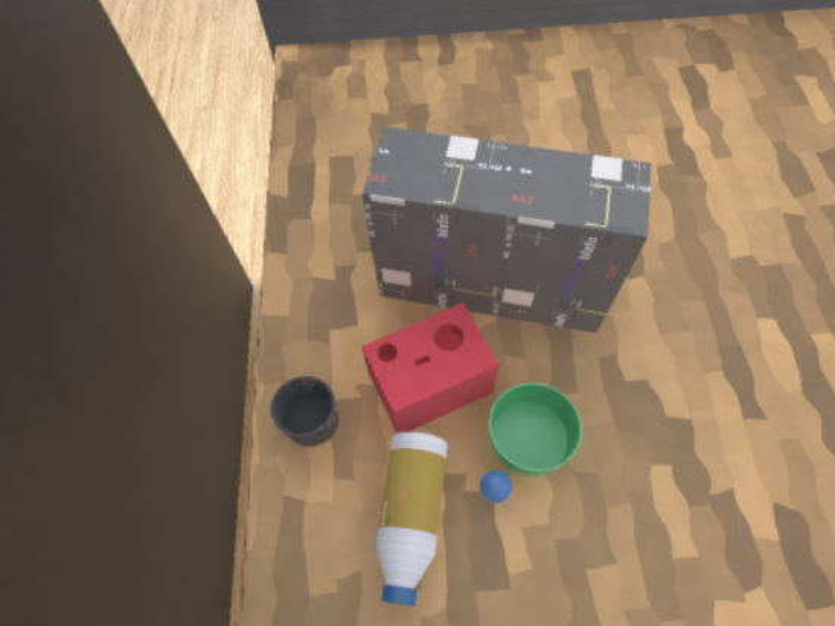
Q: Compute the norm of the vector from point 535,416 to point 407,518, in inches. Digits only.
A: 6.9
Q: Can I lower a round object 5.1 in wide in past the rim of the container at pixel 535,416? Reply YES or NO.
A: NO.
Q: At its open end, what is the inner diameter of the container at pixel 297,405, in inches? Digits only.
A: 2.2
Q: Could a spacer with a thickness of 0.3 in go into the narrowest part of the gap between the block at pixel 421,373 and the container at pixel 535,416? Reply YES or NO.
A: YES.
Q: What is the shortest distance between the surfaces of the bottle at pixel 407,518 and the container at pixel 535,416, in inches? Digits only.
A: 1.6
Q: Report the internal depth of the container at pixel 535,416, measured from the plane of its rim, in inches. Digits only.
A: 1.5
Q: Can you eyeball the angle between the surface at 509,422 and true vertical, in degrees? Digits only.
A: 90
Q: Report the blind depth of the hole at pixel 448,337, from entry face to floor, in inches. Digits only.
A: 0.7
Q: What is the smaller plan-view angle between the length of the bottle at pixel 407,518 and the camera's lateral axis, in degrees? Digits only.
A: 83
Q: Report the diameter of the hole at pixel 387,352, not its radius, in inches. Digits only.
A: 0.8
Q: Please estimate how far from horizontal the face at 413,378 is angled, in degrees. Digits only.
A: 0
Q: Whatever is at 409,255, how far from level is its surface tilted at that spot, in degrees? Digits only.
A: 90
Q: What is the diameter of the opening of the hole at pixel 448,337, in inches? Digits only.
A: 1.2
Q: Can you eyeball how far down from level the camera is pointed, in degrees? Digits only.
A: 60
